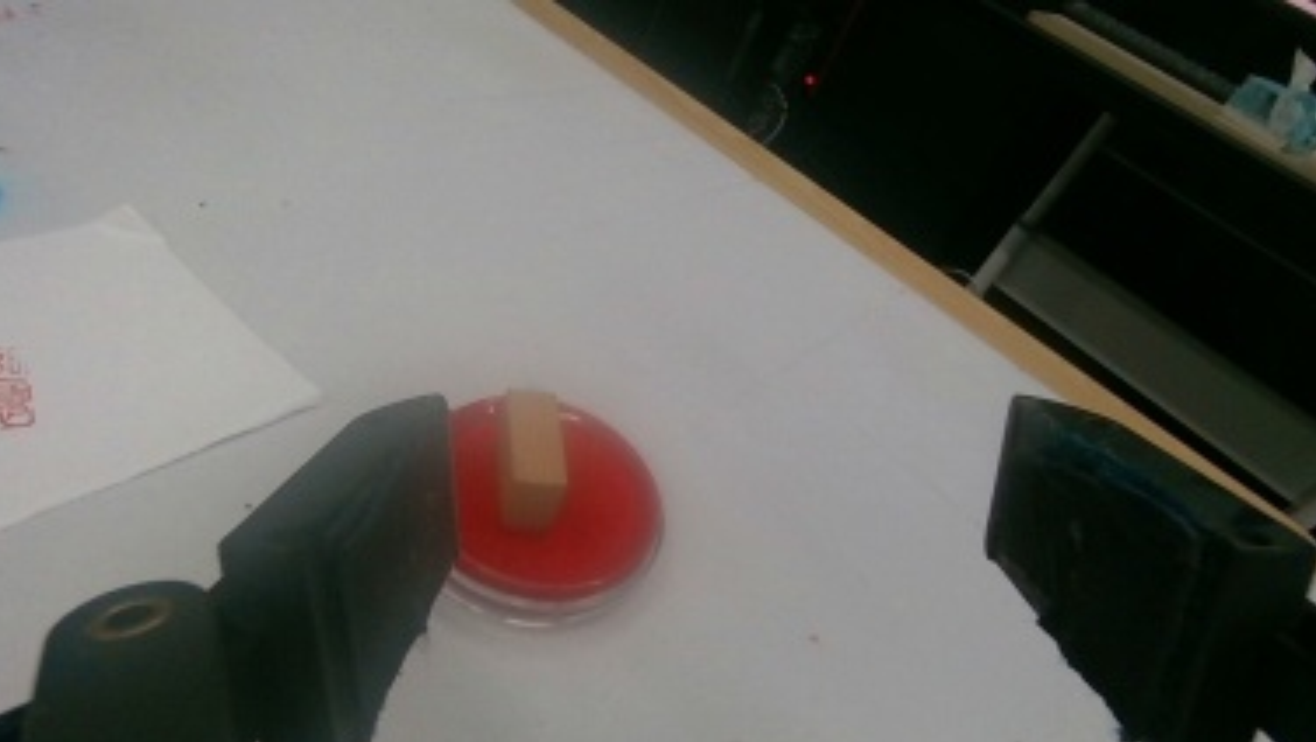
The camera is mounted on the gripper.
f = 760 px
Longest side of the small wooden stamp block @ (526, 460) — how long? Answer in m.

0.039 meters

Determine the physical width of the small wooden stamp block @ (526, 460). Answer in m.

0.017 meters

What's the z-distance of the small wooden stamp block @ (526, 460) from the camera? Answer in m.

0.203 meters

